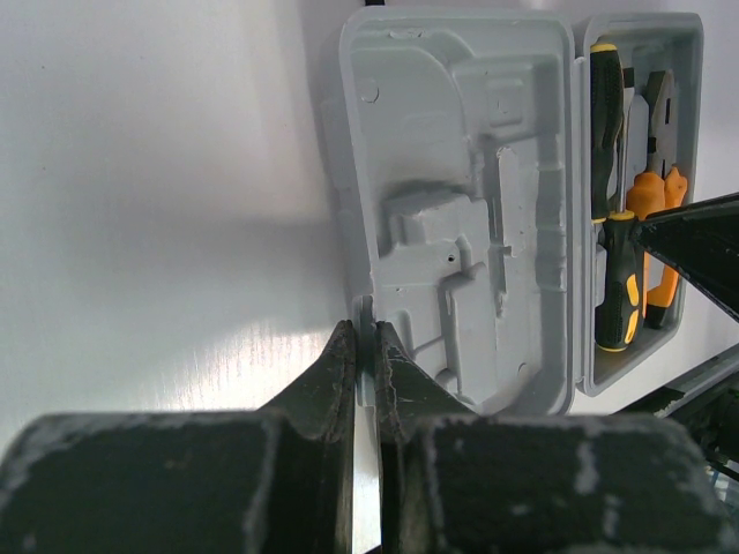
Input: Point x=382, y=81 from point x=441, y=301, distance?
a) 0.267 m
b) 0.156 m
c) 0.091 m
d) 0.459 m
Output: c
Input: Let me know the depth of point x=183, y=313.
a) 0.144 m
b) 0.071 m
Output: a
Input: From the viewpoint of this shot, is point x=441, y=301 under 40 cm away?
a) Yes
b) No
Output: a
